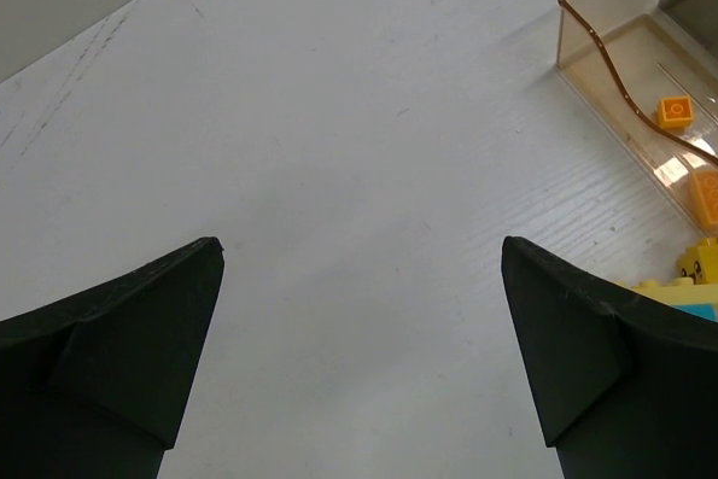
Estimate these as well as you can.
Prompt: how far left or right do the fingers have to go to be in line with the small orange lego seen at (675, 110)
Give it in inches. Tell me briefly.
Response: About 7.4 inches right, I think.

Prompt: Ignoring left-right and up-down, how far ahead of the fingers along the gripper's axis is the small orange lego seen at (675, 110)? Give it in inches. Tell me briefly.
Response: Roughly 5.4 inches.

